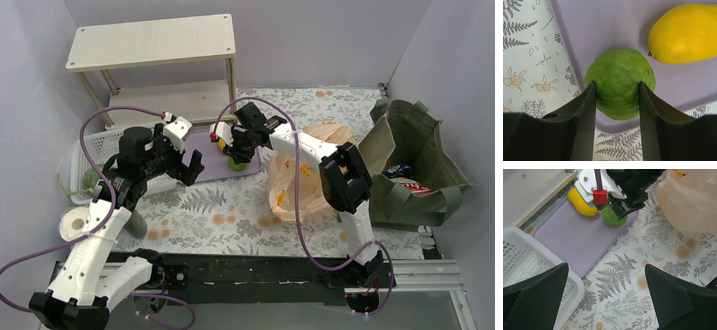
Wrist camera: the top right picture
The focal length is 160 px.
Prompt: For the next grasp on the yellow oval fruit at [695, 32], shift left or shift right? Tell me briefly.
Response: Right!

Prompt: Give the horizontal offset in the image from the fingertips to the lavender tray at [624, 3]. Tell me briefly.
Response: 0.6 cm right, approximately.

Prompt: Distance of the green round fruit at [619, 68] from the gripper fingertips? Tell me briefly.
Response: approx 1.9 cm

